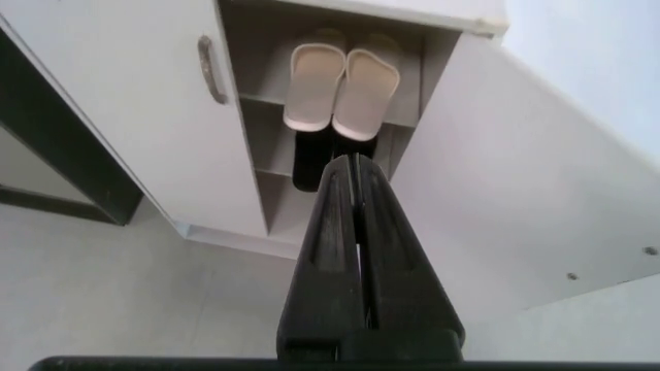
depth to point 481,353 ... 84.6 cm
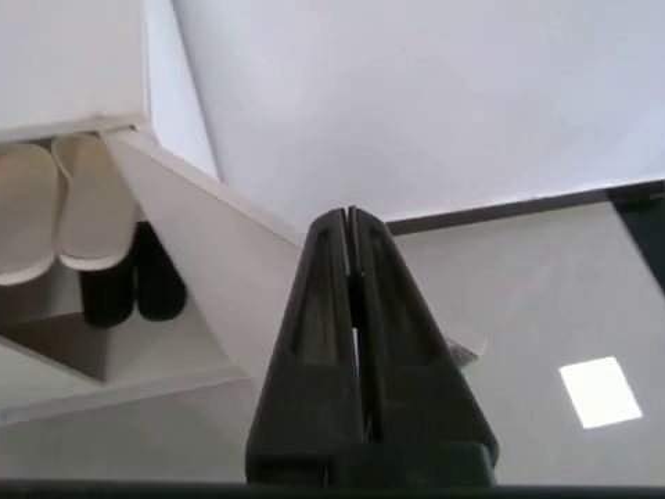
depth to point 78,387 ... 77.4 cm
